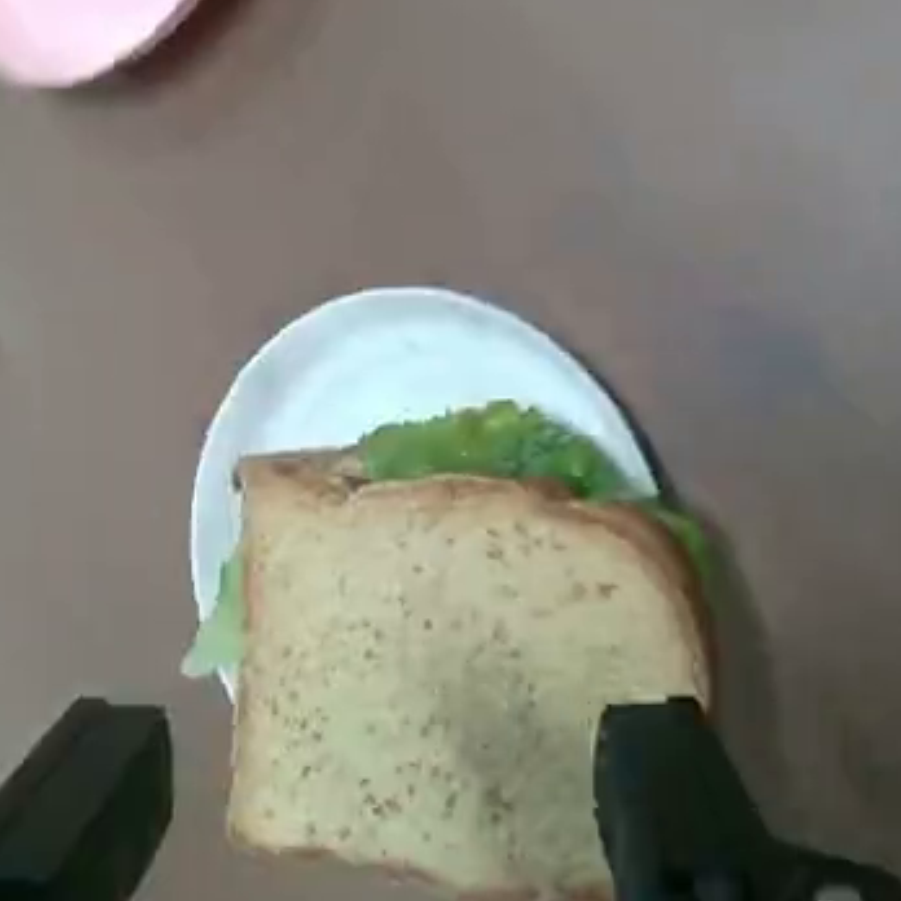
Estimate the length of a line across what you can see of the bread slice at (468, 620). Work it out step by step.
Real span ≈ 10.8 cm
Opposite edges: (432, 879), (489, 480)
Span in pixels = √((489 - 432)² + (879 - 480)²) = 403 px
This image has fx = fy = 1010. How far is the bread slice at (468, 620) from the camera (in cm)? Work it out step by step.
Distance from the camera = focal length · real span / span in pixels = 1010 · 10.8 / 403 = 27.1 cm
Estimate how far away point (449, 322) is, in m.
0.329
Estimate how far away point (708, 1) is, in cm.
29.2
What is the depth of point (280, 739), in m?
0.290
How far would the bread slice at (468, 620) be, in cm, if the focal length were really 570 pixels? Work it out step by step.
Distance from the camera = focal length · real span / span in pixels = 570 · 10.8 / 403 = 15.3 cm
